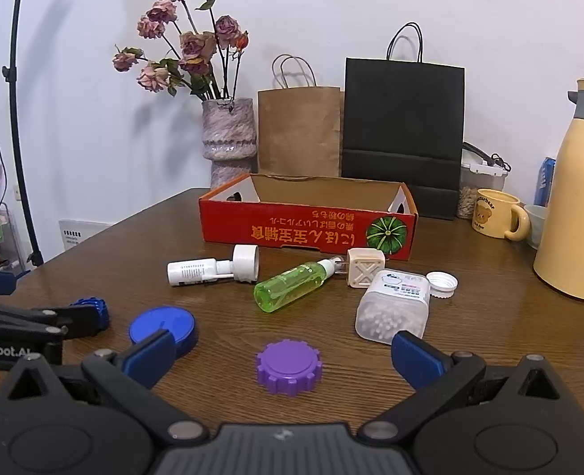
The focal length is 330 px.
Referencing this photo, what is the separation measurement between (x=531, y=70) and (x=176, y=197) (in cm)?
97.2

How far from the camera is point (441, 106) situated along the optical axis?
592 millimetres

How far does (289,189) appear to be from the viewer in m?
0.706

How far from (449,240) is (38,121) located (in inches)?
61.30

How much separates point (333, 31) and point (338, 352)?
2.409 ft

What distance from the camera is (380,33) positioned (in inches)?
26.22

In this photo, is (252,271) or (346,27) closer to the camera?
(252,271)

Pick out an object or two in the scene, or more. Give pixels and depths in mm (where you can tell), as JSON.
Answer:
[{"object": "clear green spray bottle", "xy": [292, 285]}, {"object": "shallow red cardboard box", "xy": [306, 229], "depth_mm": 484}, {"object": "cream cube-shaped plug", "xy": [365, 267], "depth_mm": 385}, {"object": "ribbed purple screw cap", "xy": [289, 366], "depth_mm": 246}, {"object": "white spray bottle", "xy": [213, 270], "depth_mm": 394}, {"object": "small white cap", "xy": [442, 283], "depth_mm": 371}]

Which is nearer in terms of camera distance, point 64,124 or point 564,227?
point 564,227

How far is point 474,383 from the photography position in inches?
2.87

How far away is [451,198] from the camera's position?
0.645m

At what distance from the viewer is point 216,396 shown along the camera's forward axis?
0.235 meters

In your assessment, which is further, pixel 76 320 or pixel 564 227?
pixel 564 227

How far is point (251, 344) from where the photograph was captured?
0.298 m

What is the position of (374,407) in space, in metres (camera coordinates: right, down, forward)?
(0.063, 0.128, 0.224)

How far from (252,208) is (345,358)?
27.9cm

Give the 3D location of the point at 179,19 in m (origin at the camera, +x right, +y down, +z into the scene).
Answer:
(-0.320, -0.638, 0.773)

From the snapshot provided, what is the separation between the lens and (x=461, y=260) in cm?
47.1
